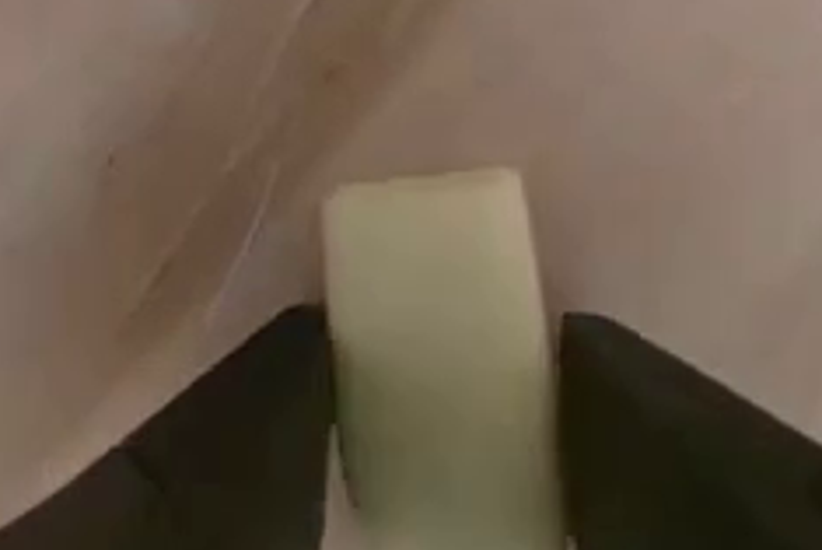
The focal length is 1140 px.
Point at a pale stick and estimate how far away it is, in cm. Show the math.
Position in the image: (445, 369)
Opposite edges: (348, 496), (557, 475)
Size in the image = √((557 - 348)² + (496 - 475)²) = 210 px
True size ≈ 1.8 cm
Depth = focal length · true size / size in the image = 1140 · 1.8 / 210 = 9.8 cm
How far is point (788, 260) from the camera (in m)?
0.106
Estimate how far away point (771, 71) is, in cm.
10.2
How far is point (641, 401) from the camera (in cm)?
8.4
